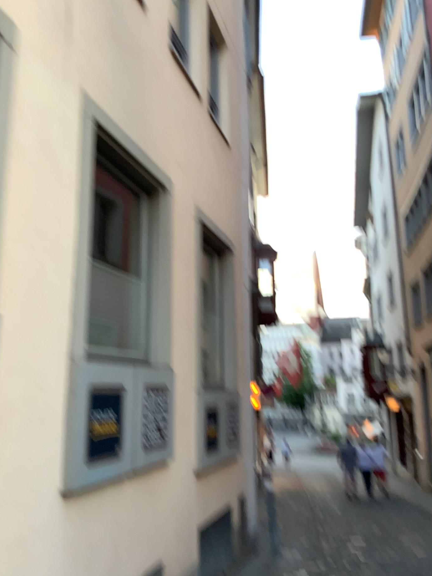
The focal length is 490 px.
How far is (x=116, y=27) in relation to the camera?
3.69 metres

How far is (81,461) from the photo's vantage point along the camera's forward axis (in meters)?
2.81

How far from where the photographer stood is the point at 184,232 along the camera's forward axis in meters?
4.68

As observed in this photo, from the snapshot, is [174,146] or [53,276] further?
[174,146]

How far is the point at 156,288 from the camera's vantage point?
4148mm

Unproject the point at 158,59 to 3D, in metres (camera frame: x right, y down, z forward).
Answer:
(-0.52, -2.08, 4.47)

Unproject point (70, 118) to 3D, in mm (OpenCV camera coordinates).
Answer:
(-886, -1031, 2988)

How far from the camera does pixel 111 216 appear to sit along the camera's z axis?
3.91m

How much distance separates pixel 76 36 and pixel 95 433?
248 centimetres

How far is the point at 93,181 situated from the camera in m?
3.72

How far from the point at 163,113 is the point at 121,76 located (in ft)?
2.56

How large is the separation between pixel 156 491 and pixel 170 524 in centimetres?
44

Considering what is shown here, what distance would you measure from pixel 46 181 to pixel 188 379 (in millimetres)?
2452

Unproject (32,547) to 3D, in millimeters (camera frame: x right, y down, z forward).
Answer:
(-901, 1274, 2443)

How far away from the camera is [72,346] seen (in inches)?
111

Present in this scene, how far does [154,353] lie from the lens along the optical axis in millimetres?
4042

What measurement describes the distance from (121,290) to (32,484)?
1.75 metres

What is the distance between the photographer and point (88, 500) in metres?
2.92

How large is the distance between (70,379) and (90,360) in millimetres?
259
